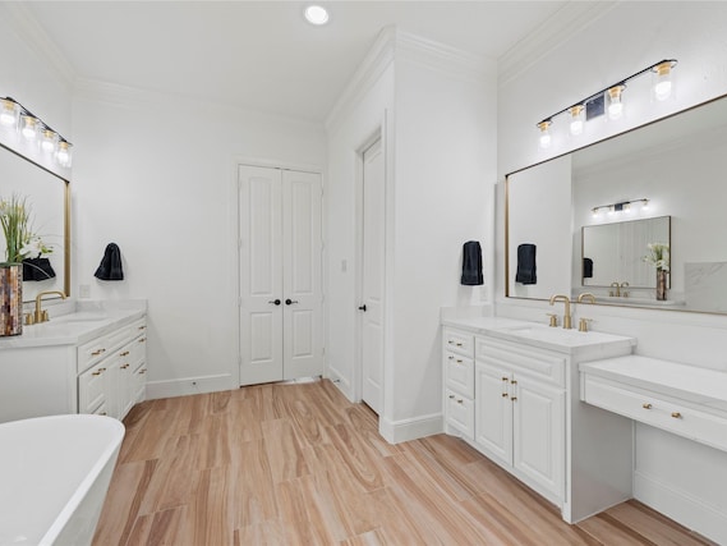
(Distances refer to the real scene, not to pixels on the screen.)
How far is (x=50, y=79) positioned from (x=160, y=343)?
93.0 inches

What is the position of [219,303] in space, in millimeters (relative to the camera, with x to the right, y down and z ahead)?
(-1488, 316, 3657)

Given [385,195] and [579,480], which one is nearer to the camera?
[579,480]

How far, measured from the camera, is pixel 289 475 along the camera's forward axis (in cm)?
217

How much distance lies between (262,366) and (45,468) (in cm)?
238

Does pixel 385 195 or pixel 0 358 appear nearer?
pixel 0 358

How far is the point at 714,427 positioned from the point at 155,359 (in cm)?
402

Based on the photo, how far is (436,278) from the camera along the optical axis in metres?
2.65

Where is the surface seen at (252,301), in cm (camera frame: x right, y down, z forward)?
(-119, 30, 378)

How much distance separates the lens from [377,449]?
2.46 metres

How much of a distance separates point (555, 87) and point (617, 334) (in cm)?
170

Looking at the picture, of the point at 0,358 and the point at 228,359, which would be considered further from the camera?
the point at 228,359

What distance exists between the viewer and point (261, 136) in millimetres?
3785

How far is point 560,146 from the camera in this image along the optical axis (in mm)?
2349

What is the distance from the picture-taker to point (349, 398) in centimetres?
339

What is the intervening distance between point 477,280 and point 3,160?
129 inches

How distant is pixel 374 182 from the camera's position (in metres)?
3.04

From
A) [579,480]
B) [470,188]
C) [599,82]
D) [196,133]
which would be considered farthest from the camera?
[196,133]

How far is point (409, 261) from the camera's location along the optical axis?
256cm

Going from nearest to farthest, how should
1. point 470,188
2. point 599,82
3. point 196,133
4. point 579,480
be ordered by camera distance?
point 579,480 → point 599,82 → point 470,188 → point 196,133

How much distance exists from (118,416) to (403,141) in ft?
9.46

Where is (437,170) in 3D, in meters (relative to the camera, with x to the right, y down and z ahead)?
(0.57, -0.78, 2.65)

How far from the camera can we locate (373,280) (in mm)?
3077
